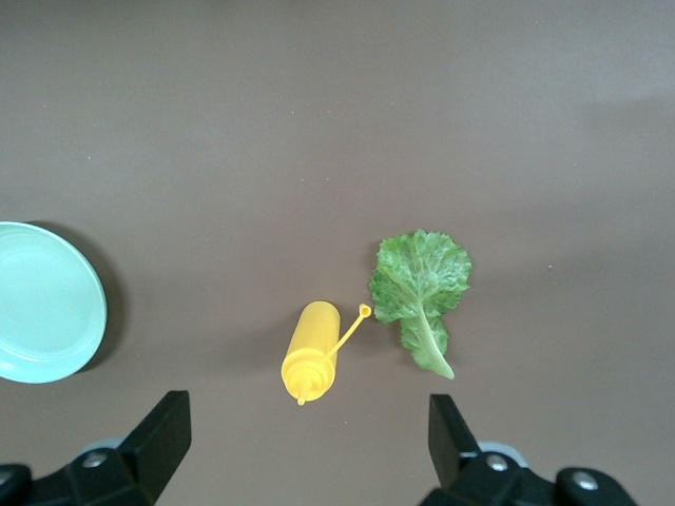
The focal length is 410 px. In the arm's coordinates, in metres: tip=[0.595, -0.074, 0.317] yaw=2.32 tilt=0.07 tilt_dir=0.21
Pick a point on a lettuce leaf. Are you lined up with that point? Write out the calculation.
Lettuce leaf: pixel (421, 283)
Spot straight below the gripper: (337, 257)
Gap right in the picture ~ 0.094 m
Gap up in the picture ~ -0.026 m
Picture right, in the arm's axes = (cos(yaw), sin(yaw)) = (cos(2.32), sin(2.32)) = (-0.681, 0.732)
Picture up, in the arm's axes = (-sin(yaw), cos(yaw)) = (-0.732, -0.681)
Move = gap right * picture right + gap up * picture up = 0.094 * (-0.681, 0.732) + (-0.026) * (-0.732, -0.681) = (-0.045, 0.087) m
New position = tip + move = (0.595, -0.074) + (-0.045, 0.087) = (0.550, 0.013) m
Distance to move = sqrt((-0.045)**2 + 0.087**2) = 0.098 m
Lined up (within 0.02 m)? 0.098 >= 0.02, so no
